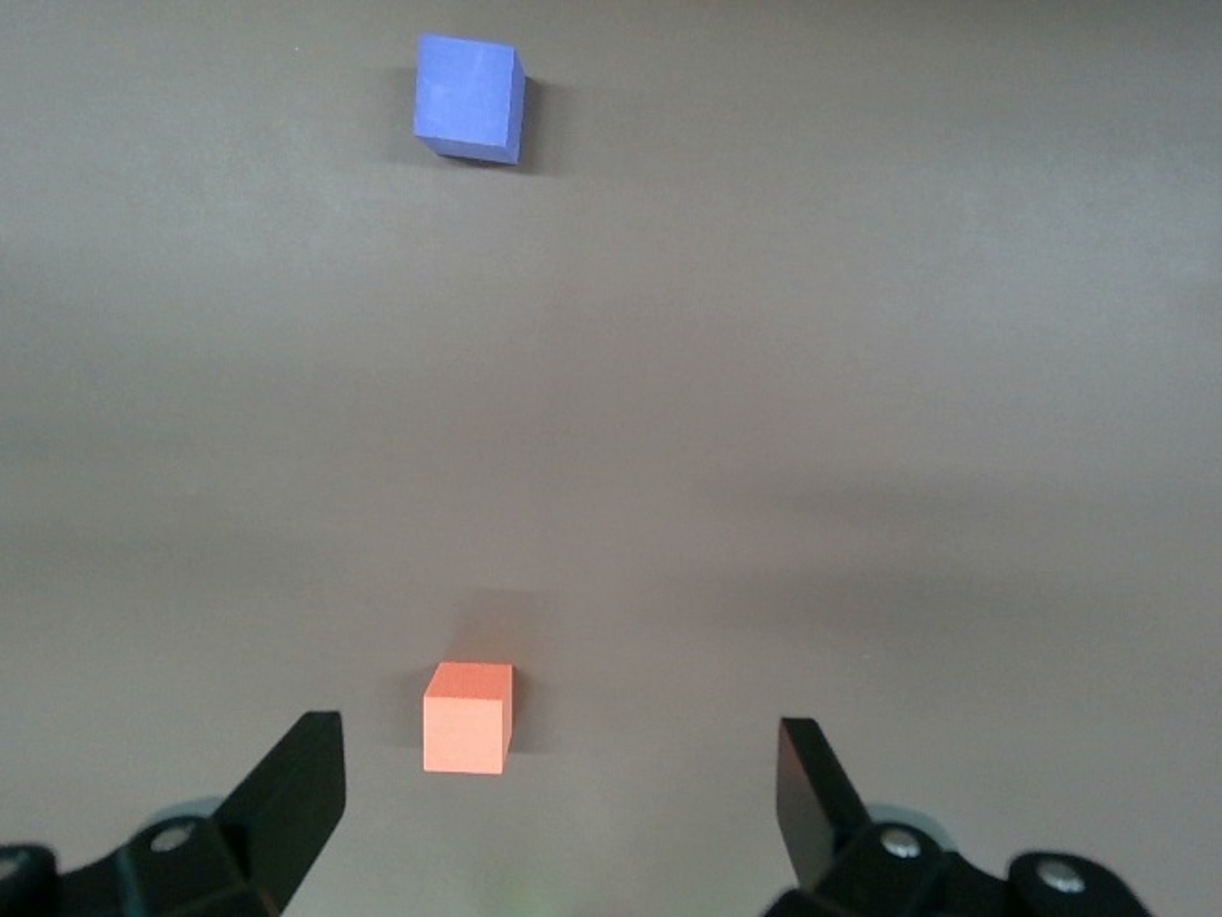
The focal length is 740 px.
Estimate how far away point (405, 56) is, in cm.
51.2
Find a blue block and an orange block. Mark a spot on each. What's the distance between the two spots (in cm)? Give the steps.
Blue block: at (468, 81), depth ≈ 46.1 cm
Orange block: at (468, 698), depth ≈ 56.0 cm
Gap across the image ≈ 41.9 cm
Depth gap = 56.0 - 46.1 = 9.9 cm
Straight-line distance = √(gap across the image² + depth gap²) = √(41.9² + 9.9²) = 43.1 cm
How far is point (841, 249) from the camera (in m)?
0.544
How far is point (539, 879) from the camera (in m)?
0.656
